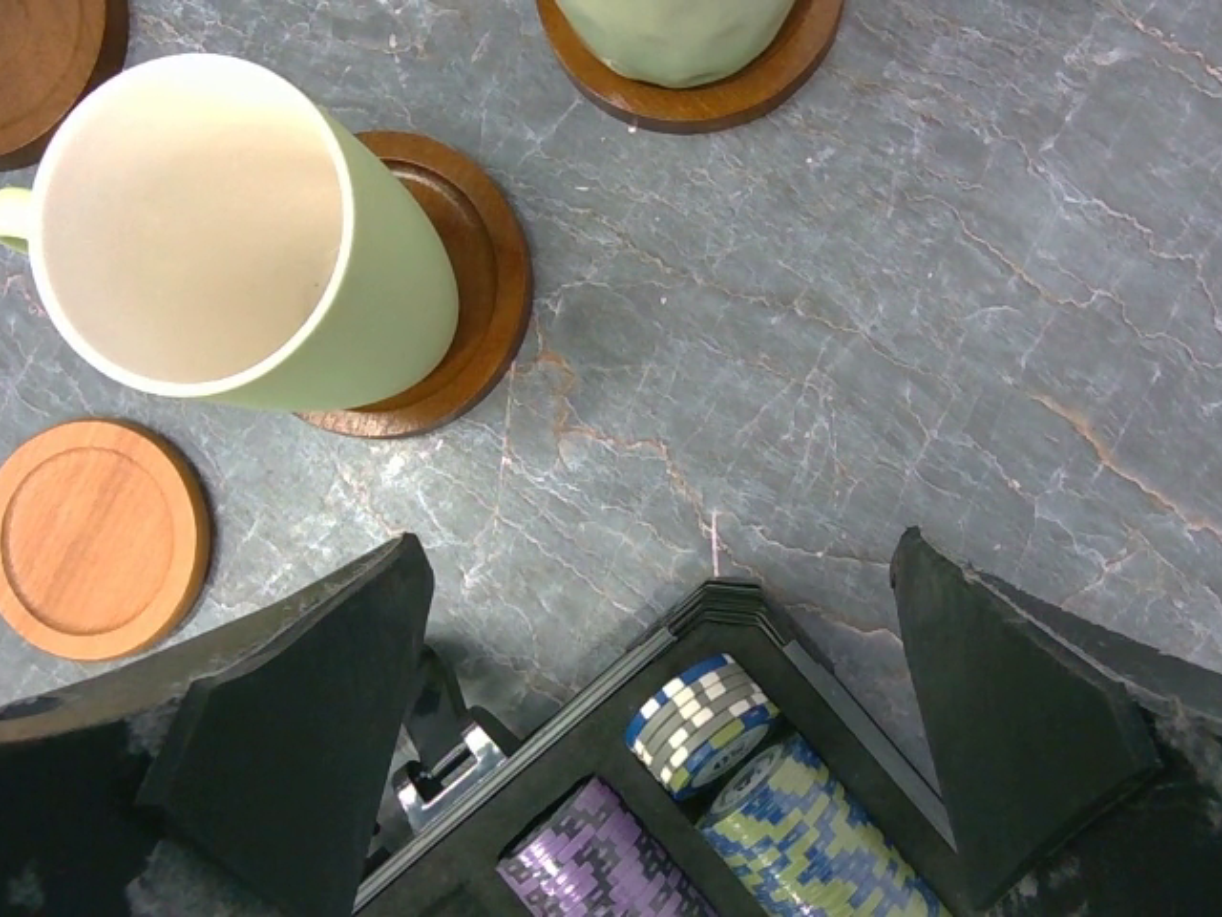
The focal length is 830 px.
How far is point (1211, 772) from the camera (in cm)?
6.3
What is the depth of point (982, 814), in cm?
10.8
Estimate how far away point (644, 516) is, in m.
0.292
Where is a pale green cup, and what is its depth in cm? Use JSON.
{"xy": [226, 230], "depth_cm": 24.2}
